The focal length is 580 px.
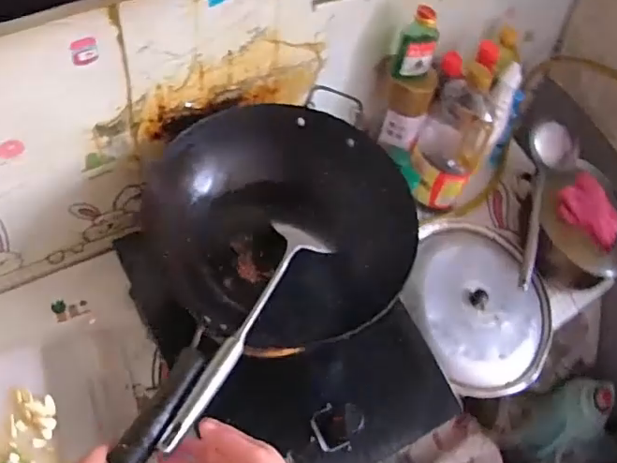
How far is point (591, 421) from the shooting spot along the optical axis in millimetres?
1212

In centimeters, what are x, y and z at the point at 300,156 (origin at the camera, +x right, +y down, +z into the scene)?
(-0.8, -9.2, 72.1)

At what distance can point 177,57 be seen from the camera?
640mm

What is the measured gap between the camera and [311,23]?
72.3 cm

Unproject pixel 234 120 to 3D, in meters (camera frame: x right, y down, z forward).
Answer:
(-0.090, -0.141, 0.732)

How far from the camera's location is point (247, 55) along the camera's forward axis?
704 mm

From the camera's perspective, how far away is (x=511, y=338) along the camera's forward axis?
2.885 feet

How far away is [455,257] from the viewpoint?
0.921m

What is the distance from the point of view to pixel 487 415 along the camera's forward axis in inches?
52.75

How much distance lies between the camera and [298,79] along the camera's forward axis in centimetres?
79.6

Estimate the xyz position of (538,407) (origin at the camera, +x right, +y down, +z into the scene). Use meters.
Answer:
(0.591, 0.391, 1.290)

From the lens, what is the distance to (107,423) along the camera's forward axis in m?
0.697
